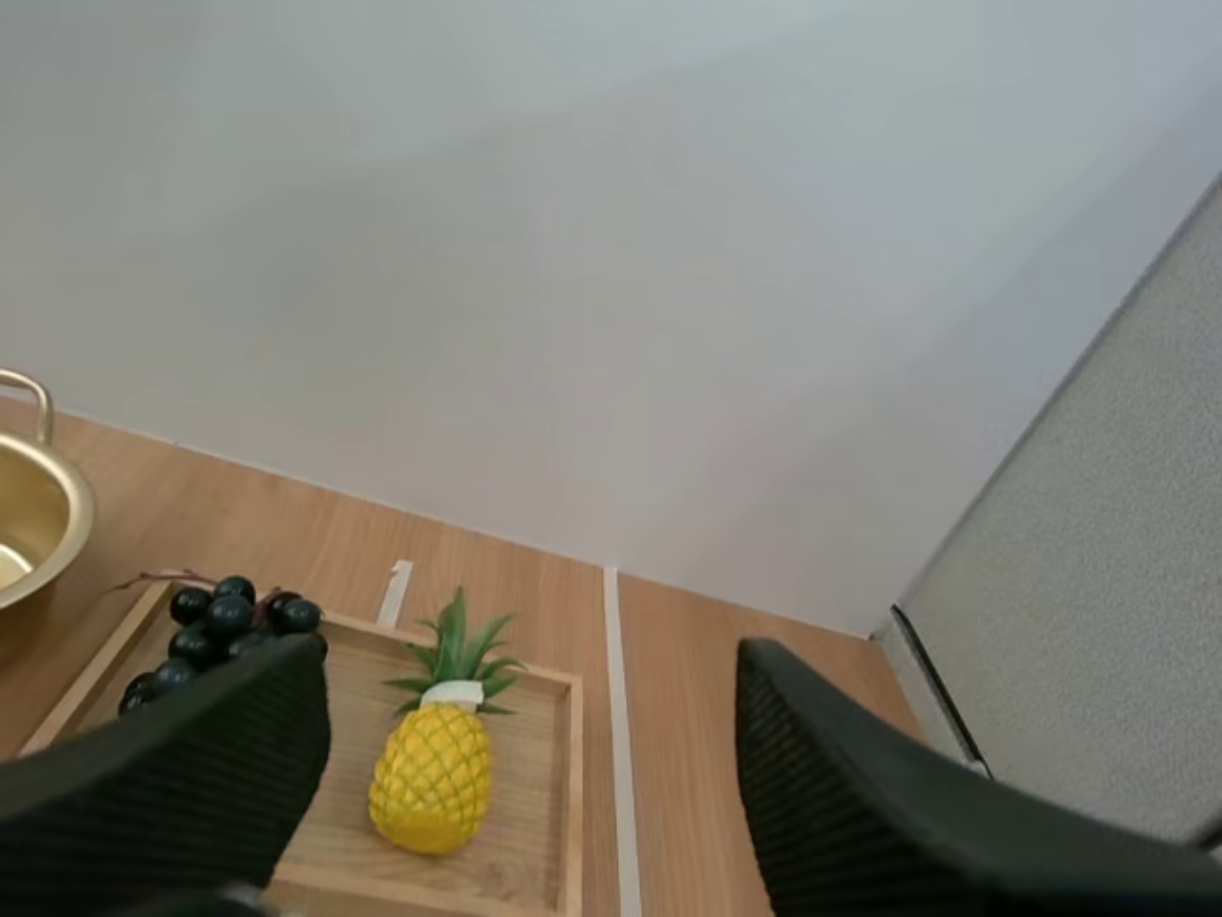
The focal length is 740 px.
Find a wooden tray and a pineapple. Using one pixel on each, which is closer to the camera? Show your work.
Wooden tray: pixel (520, 870), depth ≈ 37.5 cm
Pineapple: pixel (430, 774), depth ≈ 34.0 cm
Comparison: 34.0 < 37.5
Closer: pineapple
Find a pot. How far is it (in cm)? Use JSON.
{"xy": [44, 491], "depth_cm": 39.1}
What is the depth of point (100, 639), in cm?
40.3
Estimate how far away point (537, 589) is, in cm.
57.4
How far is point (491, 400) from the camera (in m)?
0.547
